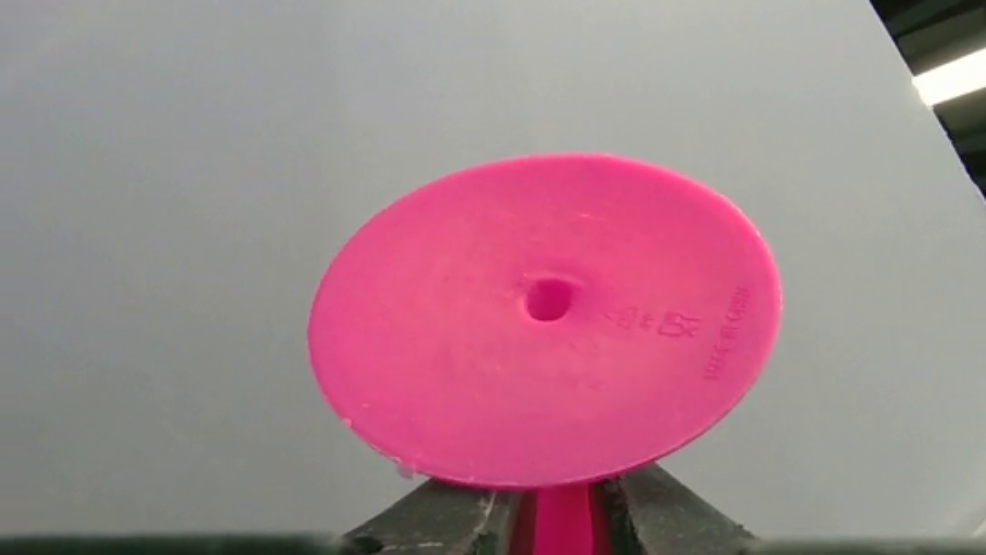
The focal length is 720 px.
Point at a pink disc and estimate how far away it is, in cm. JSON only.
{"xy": [543, 321], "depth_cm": 11.9}
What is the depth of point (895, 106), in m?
0.579
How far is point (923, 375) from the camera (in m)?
0.614
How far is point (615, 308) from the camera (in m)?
0.113
